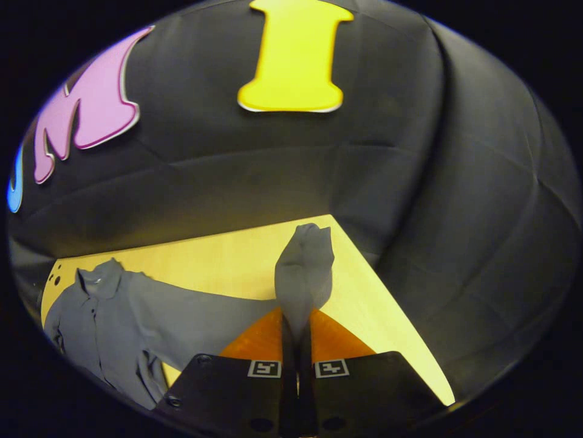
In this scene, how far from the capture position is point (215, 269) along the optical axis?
0.413 meters

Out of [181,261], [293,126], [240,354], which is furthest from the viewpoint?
[181,261]

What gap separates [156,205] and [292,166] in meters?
0.289

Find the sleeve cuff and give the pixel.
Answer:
(303, 274)

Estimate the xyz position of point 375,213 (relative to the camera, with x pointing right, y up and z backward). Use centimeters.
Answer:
(25.2, 1.9, -54.5)

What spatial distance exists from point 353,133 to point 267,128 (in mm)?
165

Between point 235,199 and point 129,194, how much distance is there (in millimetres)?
224

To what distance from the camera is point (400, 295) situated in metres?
0.521

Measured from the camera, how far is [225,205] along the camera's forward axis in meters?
0.387

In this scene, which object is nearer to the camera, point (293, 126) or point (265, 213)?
point (293, 126)

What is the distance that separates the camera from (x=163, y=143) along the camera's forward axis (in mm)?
229

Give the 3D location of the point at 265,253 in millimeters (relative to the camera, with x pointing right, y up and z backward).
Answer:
(-62, -94, -459)

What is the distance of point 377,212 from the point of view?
54.2 centimetres

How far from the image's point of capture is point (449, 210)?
0.367 meters

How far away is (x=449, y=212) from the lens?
36.6cm

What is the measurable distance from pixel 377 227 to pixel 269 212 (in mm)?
354

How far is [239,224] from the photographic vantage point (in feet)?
1.499
